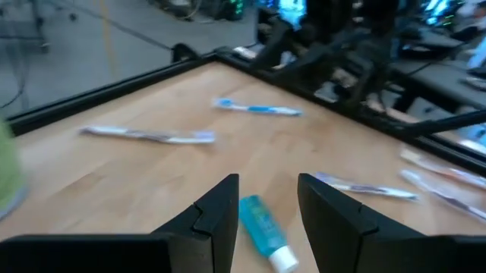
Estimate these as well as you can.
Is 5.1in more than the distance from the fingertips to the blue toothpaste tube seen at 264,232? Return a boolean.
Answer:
False
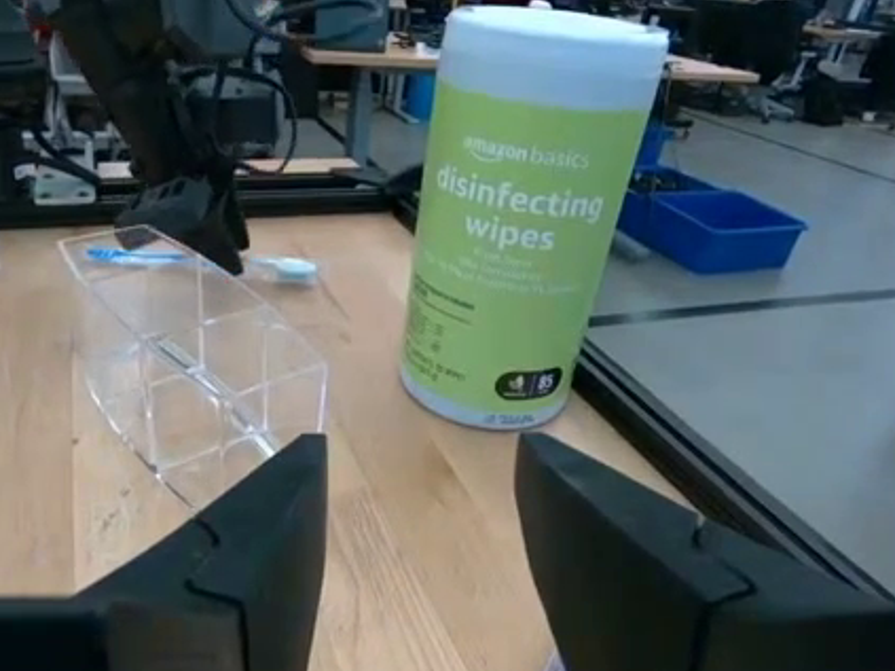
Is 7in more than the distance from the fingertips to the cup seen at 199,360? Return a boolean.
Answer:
False
